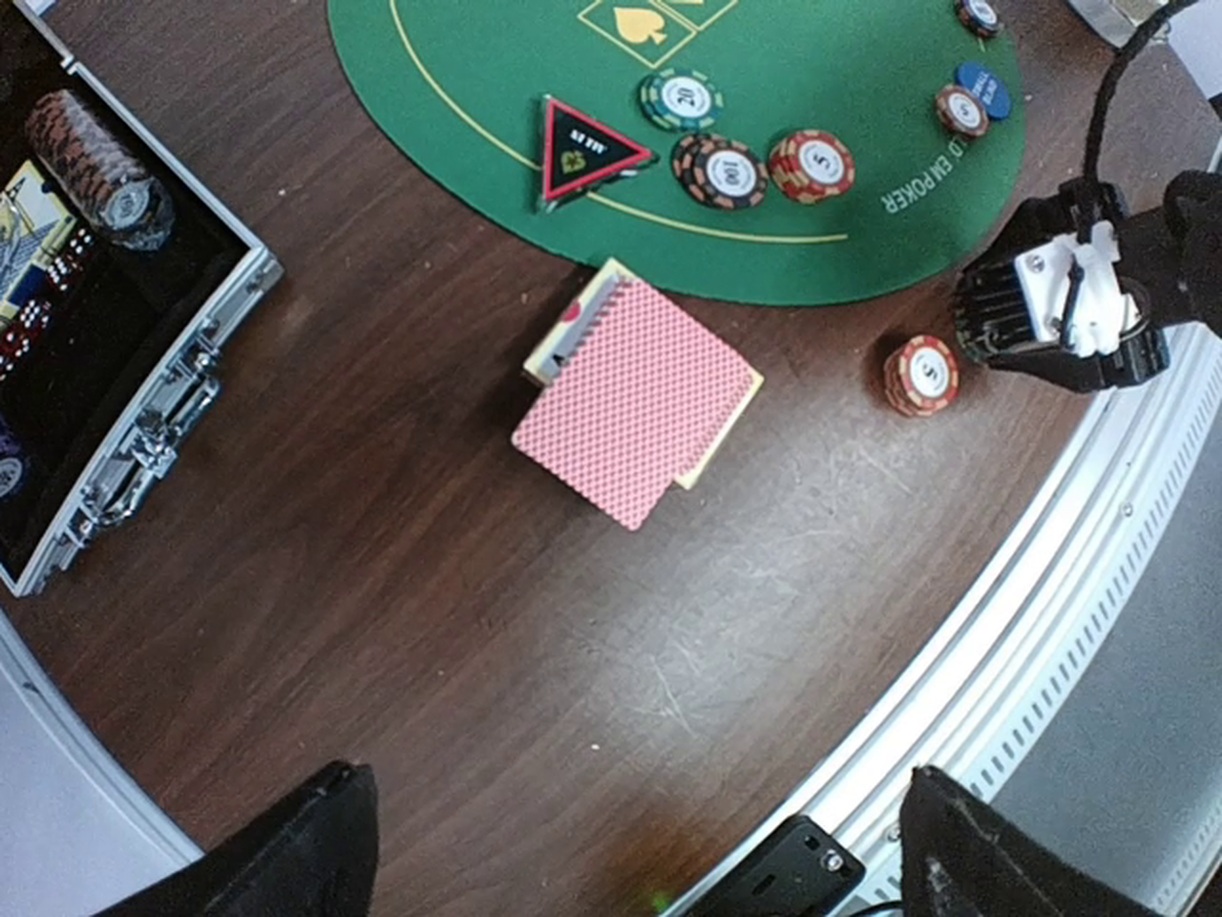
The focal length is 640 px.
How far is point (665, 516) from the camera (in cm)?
30.3
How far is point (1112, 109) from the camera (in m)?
0.390
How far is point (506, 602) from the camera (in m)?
0.288
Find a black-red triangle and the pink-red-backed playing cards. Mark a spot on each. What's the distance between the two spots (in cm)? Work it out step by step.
Black-red triangle: at (587, 148), depth ≈ 28.7 cm
Pink-red-backed playing cards: at (642, 404), depth ≈ 26.5 cm
Gap across the image ≈ 13.4 cm
Depth gap = 28.7 - 26.5 = 2.2 cm
Straight-line distance = √(gap across the image² + depth gap²) = √(13.4² + 2.2²) = 13.6 cm
